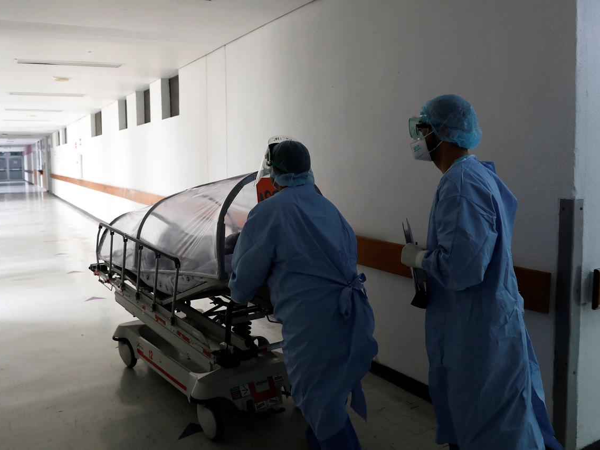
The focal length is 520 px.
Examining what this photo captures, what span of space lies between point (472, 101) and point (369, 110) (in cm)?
85

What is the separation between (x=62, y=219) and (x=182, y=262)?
1046cm

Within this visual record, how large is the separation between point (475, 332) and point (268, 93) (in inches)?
127

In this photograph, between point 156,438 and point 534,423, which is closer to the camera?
point 534,423

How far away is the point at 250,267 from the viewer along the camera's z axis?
7.06 ft

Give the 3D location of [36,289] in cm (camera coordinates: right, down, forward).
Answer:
(-281, 69, 564)

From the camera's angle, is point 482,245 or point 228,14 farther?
point 228,14

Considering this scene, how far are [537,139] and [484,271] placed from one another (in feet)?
2.72

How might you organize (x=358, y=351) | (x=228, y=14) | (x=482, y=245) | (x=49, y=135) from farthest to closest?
(x=49, y=135)
(x=228, y=14)
(x=358, y=351)
(x=482, y=245)

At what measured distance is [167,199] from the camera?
3.26m

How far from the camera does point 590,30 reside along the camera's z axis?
210 cm

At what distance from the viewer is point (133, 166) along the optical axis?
8.79 m

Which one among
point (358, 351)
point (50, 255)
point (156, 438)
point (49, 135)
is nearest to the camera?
point (358, 351)

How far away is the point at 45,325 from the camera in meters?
4.48

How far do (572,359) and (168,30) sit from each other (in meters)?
4.13

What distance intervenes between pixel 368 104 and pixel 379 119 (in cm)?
15

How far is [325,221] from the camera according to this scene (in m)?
2.20

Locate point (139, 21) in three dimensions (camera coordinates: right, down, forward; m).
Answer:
(-1.32, -1.68, 4.34)

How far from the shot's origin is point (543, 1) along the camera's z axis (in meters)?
2.19

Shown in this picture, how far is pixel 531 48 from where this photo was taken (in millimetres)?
2254

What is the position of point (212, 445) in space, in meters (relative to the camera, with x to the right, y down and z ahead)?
(-0.43, 1.10, 2.62)

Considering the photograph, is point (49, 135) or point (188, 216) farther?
point (49, 135)

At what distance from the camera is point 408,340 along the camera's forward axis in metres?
3.12
